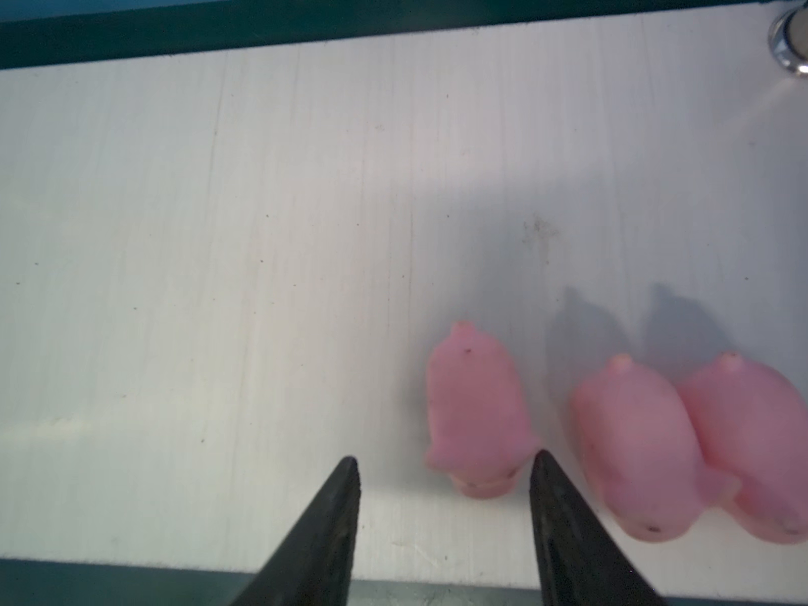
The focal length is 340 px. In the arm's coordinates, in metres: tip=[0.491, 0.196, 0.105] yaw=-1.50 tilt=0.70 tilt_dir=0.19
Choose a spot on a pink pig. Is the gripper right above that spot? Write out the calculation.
Pink pig: at (483, 438)
Going straight down, the gripper lands at: (432, 475)
Offset right in the image ≈ 0.015 m
Offset up in the image ≈ 0.010 m
Image right, in the arm's axes = (cos(yaw), sin(yaw)) = (cos(-1.50), sin(-1.50)) = (0.071, -0.997)
Image up, in the arm's axes = (-sin(yaw), cos(yaw)) = (0.997, 0.071)
Move = offset right × image right + offset up × image up = 0.015 × (0.071, -0.997) + 0.010 × (0.997, 0.071) = (0.011, -0.014) m
Target = tip + move = (0.491, 0.196) + (0.011, -0.014) = (0.502, 0.182) m
Length of the move = √(0.011² + (-0.014)²) = 0.018 m
Lined up (within 0.02 m)? 0.018 < 0.02, so yes
